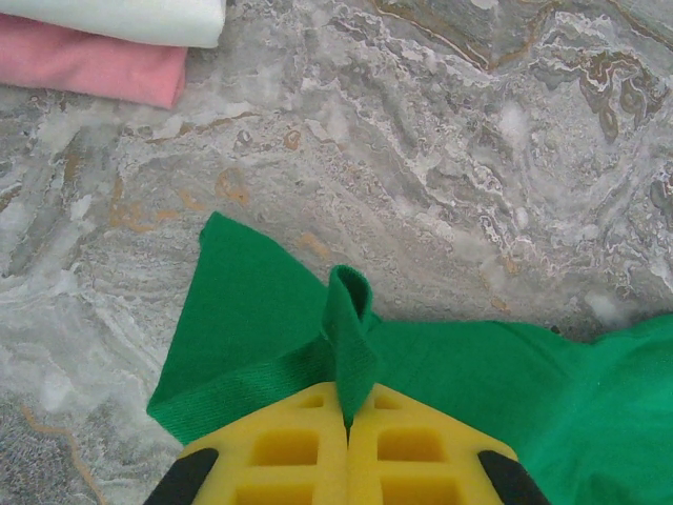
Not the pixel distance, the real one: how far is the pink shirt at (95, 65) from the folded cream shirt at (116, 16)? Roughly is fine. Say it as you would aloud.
three centimetres

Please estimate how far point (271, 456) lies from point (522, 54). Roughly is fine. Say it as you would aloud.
twenty-two centimetres

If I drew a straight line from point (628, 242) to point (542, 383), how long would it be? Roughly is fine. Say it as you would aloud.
nine centimetres

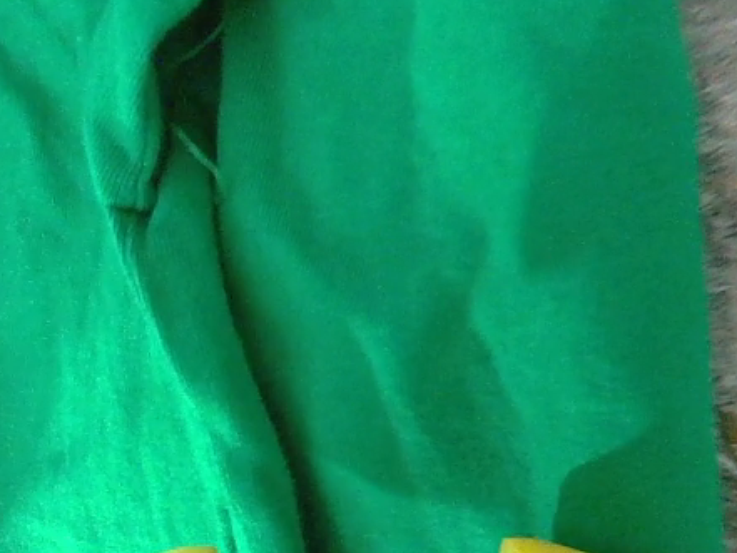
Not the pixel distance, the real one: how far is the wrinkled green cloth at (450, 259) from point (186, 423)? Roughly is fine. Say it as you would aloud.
seven centimetres

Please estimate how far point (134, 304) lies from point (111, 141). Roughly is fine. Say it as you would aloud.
four centimetres

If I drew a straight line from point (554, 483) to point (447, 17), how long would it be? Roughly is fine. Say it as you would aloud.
seven centimetres

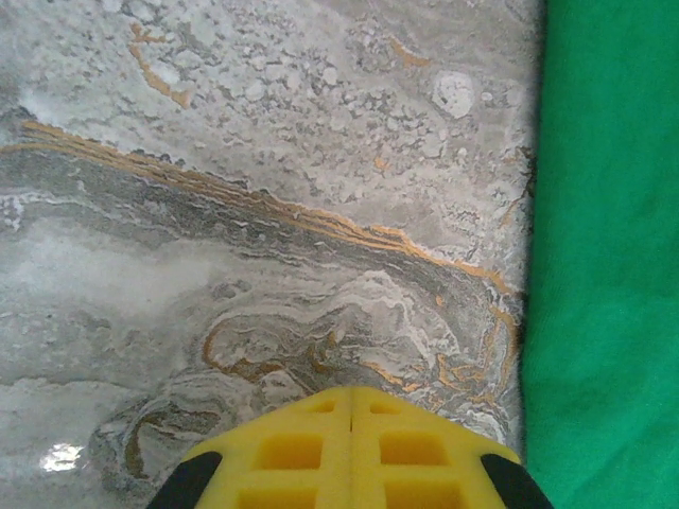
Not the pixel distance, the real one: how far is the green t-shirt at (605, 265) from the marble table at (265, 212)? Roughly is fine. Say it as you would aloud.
eight centimetres

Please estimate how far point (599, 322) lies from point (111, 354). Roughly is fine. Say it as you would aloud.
eleven centimetres

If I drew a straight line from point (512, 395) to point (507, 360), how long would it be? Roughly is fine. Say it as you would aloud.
one centimetre

